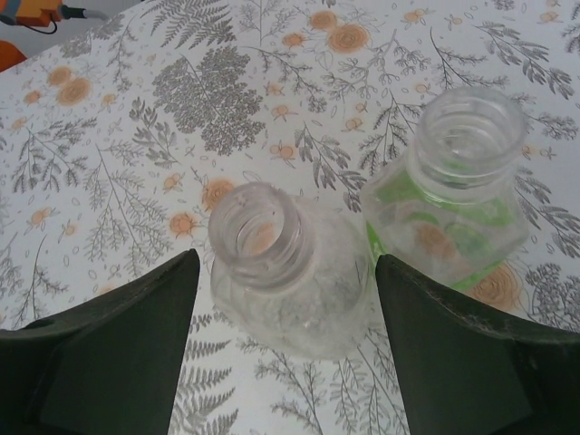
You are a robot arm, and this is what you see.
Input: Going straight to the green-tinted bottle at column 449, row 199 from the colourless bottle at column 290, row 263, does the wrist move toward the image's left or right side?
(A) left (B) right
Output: B
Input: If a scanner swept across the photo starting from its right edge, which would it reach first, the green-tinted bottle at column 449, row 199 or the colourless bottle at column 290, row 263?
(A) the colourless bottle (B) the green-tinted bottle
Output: B
